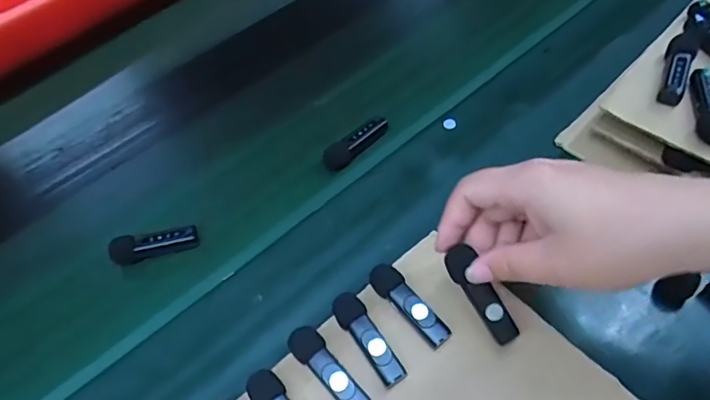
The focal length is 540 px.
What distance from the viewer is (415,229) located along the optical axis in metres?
0.381

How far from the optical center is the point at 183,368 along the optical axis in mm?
340

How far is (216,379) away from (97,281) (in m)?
0.137

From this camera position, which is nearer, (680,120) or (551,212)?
(551,212)

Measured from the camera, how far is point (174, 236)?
40.1 cm

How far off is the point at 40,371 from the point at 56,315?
40mm

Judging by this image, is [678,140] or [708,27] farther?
[708,27]

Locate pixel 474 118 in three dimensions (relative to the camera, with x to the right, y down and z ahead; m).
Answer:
(0.098, -0.067, 0.442)

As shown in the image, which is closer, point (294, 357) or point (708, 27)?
point (294, 357)

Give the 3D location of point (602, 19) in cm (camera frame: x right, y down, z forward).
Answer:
(23.6, -17.2, 51.4)

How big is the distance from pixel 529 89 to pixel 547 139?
6.0 centimetres

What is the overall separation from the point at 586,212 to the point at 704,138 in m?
0.176

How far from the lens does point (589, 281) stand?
0.257 m

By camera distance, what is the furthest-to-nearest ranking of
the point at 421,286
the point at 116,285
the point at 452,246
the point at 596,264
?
1. the point at 116,285
2. the point at 421,286
3. the point at 452,246
4. the point at 596,264

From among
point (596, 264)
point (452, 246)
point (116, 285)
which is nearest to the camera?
point (596, 264)

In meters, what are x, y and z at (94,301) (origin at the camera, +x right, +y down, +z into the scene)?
(-0.192, 0.074, 0.396)

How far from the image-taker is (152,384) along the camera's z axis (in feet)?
1.110

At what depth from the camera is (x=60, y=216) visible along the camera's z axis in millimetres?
434

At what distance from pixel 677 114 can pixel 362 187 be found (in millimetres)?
229

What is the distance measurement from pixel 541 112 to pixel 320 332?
0.258m

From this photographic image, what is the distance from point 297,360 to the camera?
0.332 metres

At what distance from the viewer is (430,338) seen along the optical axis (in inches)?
13.18

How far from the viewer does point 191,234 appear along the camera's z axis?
0.400m
